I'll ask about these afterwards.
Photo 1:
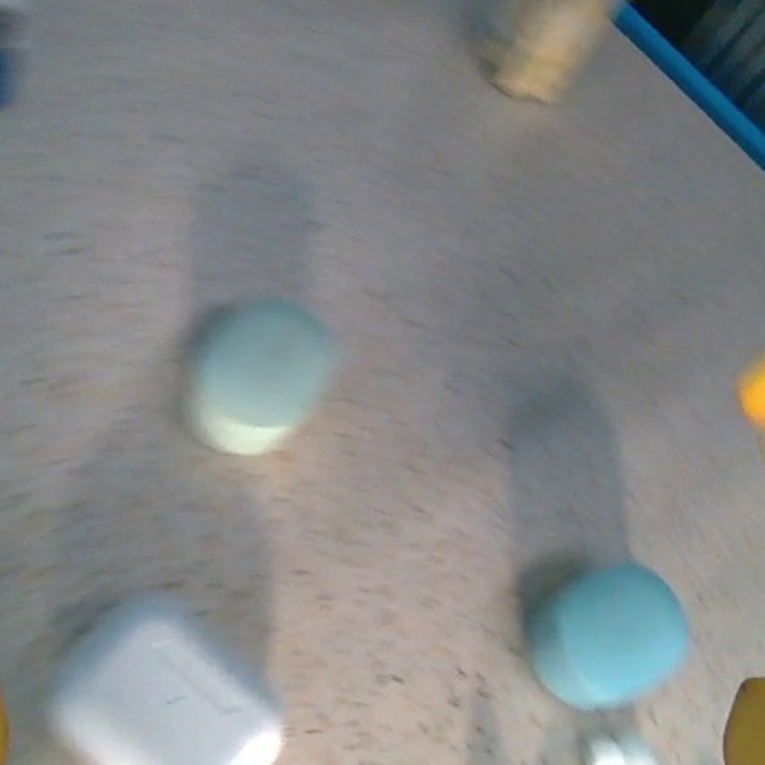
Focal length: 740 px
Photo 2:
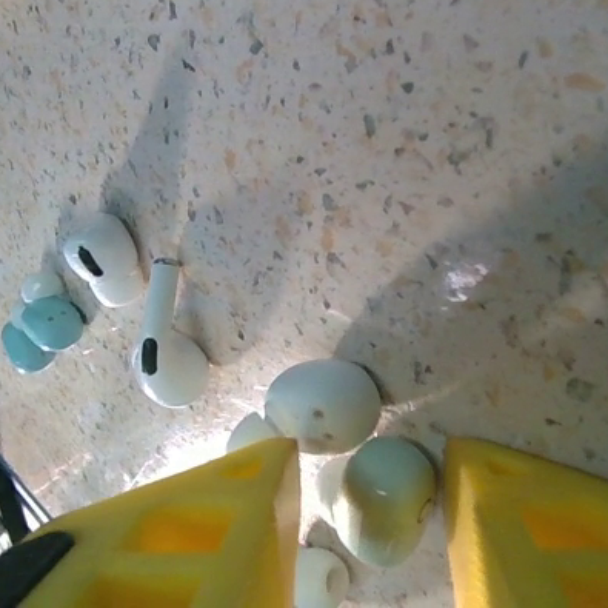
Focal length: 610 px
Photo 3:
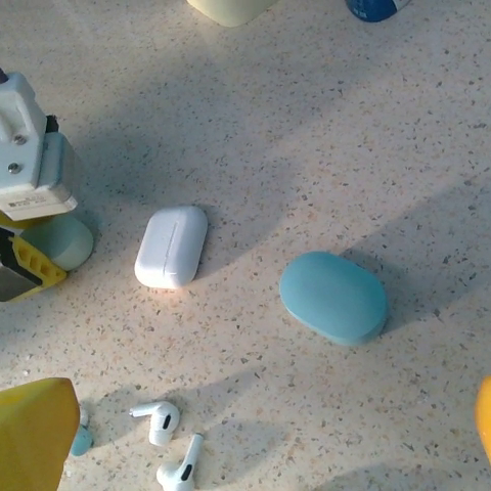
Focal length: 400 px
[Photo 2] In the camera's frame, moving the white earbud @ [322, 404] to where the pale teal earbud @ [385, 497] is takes 0.4 inches right, 0.5 inches down and 0.2 inches back.
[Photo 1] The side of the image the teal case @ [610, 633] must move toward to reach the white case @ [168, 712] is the left.
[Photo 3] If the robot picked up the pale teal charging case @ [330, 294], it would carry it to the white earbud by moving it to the left in the frame.
